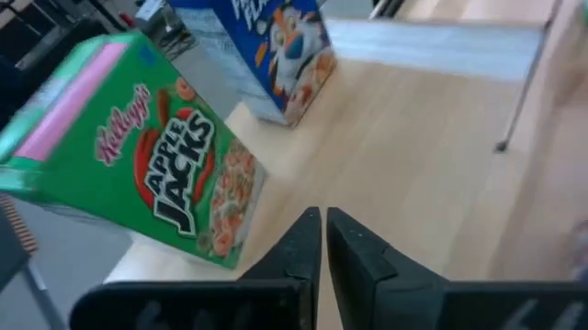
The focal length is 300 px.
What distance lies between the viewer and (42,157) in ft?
0.328

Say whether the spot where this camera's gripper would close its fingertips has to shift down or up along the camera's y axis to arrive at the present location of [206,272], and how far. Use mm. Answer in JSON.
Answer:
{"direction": "down", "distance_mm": 48}

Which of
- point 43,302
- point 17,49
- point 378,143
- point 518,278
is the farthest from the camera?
point 17,49

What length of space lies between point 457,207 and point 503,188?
0.175 m

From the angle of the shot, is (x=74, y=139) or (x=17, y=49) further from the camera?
(x=17, y=49)

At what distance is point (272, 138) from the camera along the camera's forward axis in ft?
0.746

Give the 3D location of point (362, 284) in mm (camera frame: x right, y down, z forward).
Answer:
(14, 26, 65)

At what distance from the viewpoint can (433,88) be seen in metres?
0.196

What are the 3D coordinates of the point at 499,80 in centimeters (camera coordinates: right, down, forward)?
(12.5, -5.4, 18.1)

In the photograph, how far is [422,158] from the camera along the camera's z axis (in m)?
0.175

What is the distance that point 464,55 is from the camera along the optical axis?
199 mm

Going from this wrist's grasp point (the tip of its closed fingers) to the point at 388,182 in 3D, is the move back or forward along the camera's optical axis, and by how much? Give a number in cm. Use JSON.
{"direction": "forward", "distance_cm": 6.6}

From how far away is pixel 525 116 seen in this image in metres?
0.311

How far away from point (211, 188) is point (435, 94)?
0.499ft

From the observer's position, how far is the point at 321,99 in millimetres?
229

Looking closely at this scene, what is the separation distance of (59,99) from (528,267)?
13.19 inches

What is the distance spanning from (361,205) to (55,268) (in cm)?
219.5

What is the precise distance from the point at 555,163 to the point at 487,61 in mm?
164

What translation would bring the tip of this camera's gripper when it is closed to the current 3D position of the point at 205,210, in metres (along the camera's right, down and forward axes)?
(-0.059, 0.004, 0.051)

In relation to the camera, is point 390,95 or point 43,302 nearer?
point 390,95

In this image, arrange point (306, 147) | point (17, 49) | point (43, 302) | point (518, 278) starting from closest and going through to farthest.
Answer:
1. point (306, 147)
2. point (518, 278)
3. point (43, 302)
4. point (17, 49)

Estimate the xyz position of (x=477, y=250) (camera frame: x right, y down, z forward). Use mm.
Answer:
(164, 75, 267)

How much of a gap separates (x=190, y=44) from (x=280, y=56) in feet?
8.668

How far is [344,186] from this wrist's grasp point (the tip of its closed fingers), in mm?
78

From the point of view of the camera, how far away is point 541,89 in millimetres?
319

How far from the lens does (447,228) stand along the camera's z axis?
151 millimetres

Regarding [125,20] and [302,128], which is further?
[125,20]
